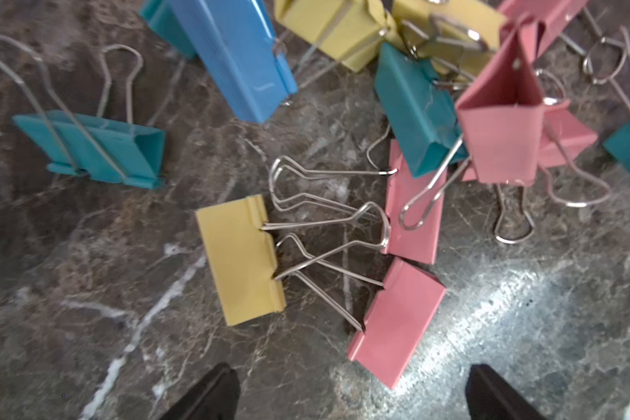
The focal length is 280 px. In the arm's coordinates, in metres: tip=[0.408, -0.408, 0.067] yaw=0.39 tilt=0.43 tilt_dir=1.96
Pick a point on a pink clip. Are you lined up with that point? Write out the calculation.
Pink clip: pixel (397, 321)
Going straight down, the gripper lands at: (352, 329)
Offset right in the image: about 0.021 m
Offset up in the image: about 0.006 m
Image right, in the arm's axes = (cos(yaw), sin(yaw)) = (cos(0.39), sin(0.39)) = (0.925, 0.380)
Image up, in the arm's axes = (-sin(yaw), cos(yaw)) = (-0.380, 0.925)
Move = offset right * image right + offset up * image up = 0.021 * (0.925, 0.380) + 0.006 * (-0.380, 0.925) = (0.017, 0.014) m
Target = tip + move = (0.408, -0.408) + (0.017, 0.014) = (0.425, -0.394) m
Length of the move = sqrt(0.017^2 + 0.014^2) = 0.022 m
Lined up (within 0.02 m)? 0.022 >= 0.02, so no
